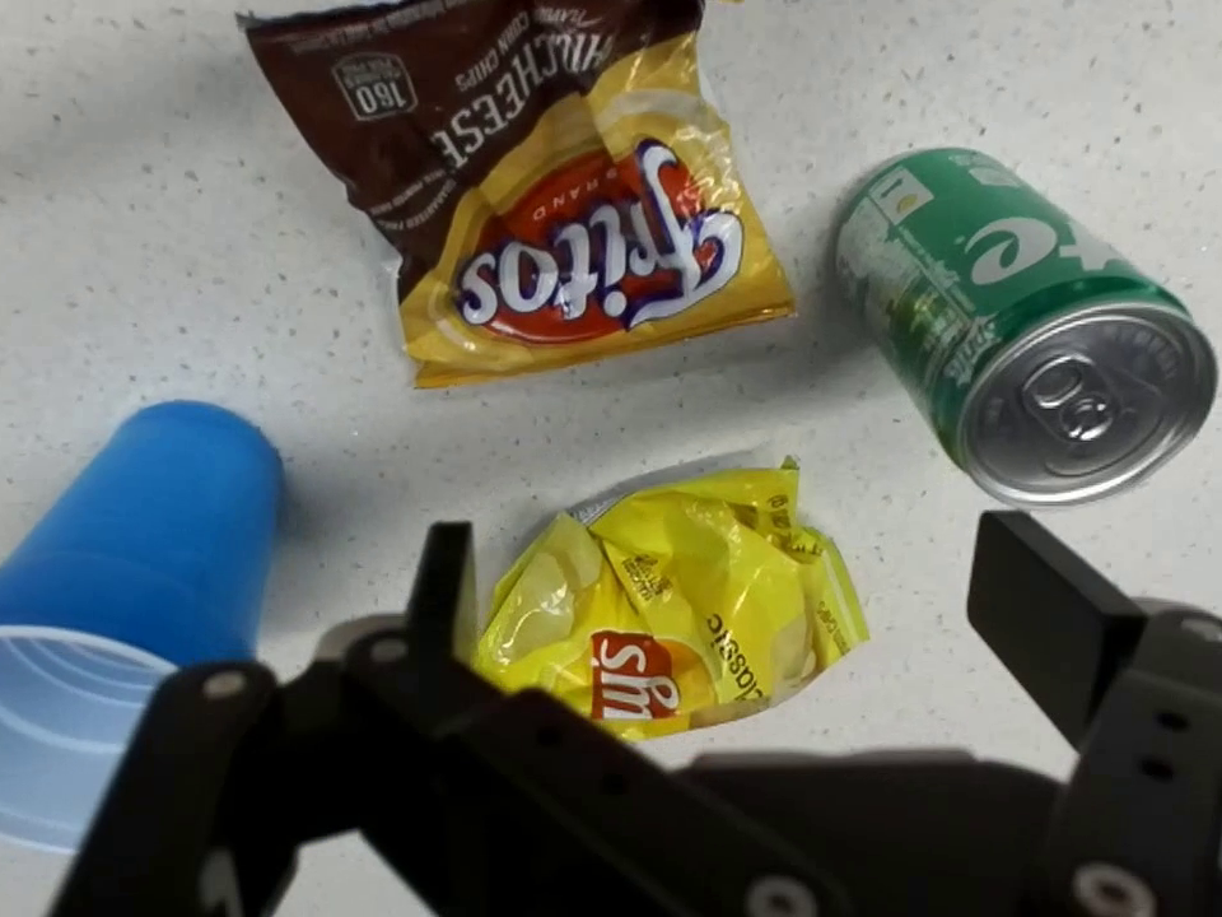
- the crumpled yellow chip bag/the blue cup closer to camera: the blue cup
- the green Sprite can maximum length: 112 millimetres
